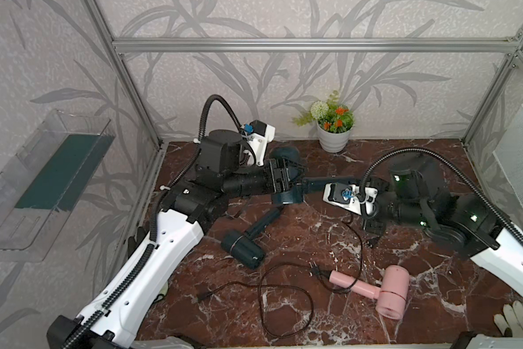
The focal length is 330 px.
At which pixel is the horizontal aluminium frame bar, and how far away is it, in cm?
(273, 45), 98.3 cm
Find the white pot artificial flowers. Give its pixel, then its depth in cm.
(335, 122), 107.0 cm
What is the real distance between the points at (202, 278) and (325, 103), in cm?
67.7
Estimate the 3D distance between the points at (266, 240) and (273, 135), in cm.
42.1
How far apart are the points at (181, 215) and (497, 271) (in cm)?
45.5
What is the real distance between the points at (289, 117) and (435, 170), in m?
0.781
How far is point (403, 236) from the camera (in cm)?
98.0
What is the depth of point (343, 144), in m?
1.169
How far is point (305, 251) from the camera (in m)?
0.951
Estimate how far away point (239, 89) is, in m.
1.103
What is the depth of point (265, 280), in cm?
89.0
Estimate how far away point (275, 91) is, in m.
1.118
